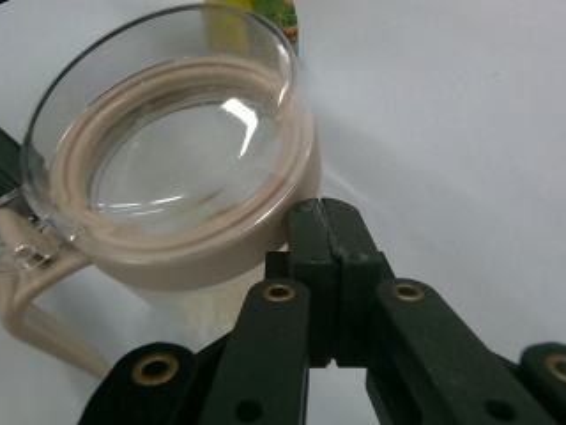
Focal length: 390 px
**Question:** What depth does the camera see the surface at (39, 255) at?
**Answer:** 0.100 m

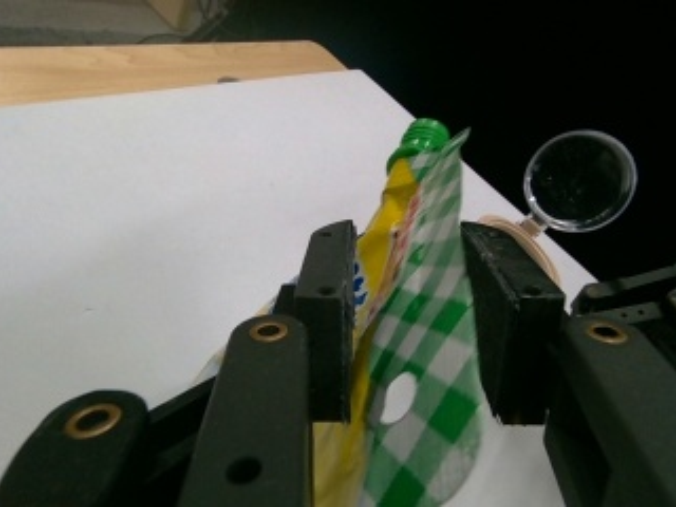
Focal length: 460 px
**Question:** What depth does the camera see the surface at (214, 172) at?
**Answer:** 0.379 m

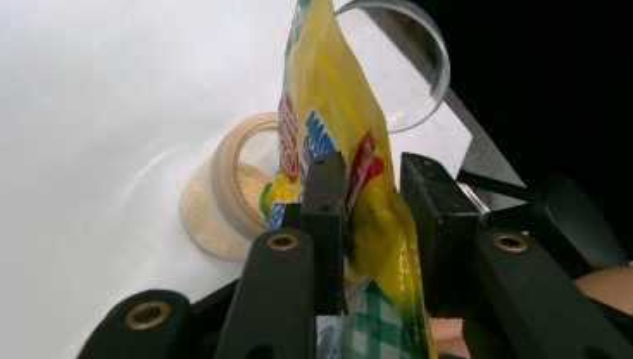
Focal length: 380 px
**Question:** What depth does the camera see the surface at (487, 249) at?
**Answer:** 0.071 m

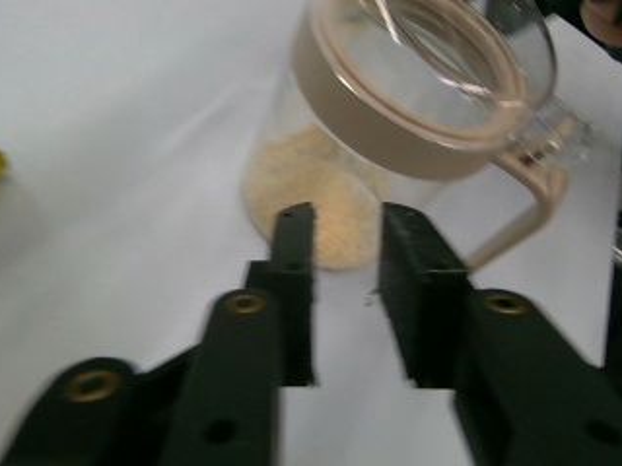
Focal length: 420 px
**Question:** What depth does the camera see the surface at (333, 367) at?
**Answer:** 0.176 m

